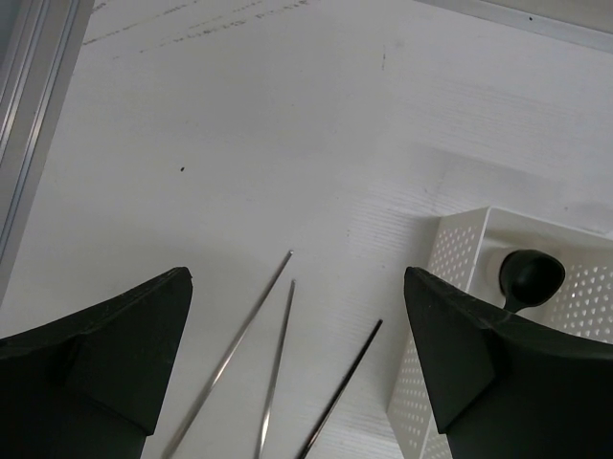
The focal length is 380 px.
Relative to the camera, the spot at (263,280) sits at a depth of 35.8 cm.
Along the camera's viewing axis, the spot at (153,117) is 36.5 cm out.
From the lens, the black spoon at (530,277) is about 30.5 cm away.
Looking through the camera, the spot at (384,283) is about 35.6 cm away.
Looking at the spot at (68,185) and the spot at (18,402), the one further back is the spot at (68,185).
